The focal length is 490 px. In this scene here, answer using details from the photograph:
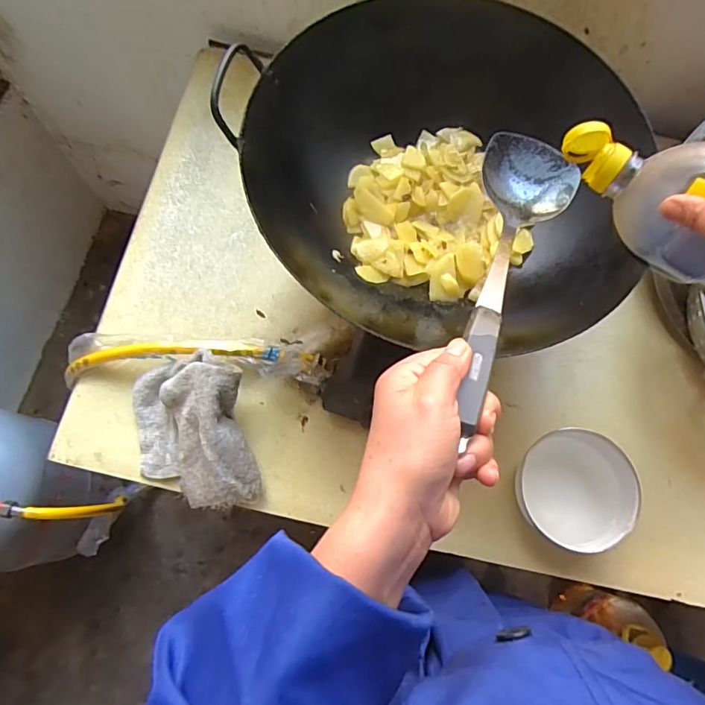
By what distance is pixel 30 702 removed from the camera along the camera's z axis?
1.146m

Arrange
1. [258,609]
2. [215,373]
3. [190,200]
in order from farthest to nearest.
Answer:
[190,200] > [215,373] > [258,609]

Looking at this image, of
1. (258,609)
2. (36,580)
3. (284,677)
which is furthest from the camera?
(36,580)

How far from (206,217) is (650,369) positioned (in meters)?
0.671

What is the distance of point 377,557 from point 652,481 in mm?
550

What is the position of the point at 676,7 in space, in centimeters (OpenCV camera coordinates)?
(42.5, -45.3, 64.4)

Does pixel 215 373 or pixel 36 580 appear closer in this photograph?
pixel 215 373

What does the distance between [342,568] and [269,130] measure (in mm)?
462

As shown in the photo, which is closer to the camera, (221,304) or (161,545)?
(221,304)

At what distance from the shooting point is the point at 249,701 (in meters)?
0.233

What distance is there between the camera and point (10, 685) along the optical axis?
1.139 meters

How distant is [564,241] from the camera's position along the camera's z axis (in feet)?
1.934

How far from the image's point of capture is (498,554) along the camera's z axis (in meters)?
0.615

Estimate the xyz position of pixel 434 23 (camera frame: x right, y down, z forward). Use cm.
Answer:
(9.7, -39.2, 58.5)

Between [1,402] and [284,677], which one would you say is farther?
[1,402]

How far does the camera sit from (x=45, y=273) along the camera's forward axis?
1.272 meters

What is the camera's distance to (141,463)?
0.628m

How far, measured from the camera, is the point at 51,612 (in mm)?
1176

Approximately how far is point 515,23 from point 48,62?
3.087 ft

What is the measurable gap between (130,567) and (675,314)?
1281 mm

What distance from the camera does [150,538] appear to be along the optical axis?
123.3cm

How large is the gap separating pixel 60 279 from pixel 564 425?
4.283 feet

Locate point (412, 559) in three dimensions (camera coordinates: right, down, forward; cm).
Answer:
(3.3, 11.5, 27.4)
